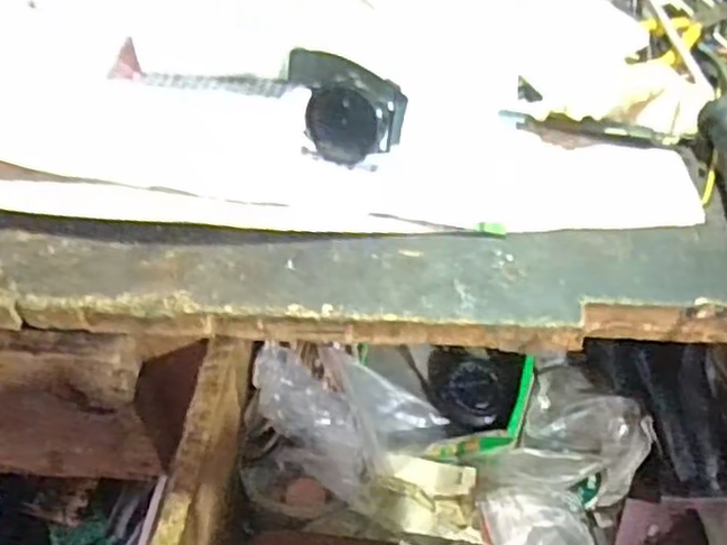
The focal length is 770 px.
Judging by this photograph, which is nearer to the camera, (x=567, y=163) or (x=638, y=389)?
(x=567, y=163)

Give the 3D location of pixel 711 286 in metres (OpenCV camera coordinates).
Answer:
(0.155, 0.006, 0.338)

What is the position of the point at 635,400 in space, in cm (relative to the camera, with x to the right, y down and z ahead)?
(16.6, 7.8, 46.3)

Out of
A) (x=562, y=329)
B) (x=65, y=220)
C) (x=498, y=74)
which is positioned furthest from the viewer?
(x=498, y=74)

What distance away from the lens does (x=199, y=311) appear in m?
0.333

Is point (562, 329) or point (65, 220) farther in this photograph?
point (65, 220)

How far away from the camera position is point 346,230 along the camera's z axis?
1.196 feet

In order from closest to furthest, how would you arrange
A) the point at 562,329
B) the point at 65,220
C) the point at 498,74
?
the point at 562,329 → the point at 65,220 → the point at 498,74

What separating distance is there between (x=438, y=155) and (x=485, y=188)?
0.034 metres

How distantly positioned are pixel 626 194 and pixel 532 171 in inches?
1.89

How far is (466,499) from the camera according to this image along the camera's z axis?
43.3 centimetres

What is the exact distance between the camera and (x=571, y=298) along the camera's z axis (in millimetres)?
332

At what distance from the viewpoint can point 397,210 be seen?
37.1 centimetres

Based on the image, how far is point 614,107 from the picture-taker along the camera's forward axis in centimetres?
40.8

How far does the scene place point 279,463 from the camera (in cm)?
43.4

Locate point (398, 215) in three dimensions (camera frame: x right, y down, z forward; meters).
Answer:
(0.017, -0.027, 0.365)

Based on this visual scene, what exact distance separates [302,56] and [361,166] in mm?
84

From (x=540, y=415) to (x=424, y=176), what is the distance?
18.0cm

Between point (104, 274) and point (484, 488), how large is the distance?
9.37 inches

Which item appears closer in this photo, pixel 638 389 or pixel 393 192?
pixel 393 192

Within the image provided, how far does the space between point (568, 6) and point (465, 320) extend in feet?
0.744

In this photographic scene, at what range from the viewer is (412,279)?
1.129ft

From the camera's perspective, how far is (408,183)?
0.387 metres
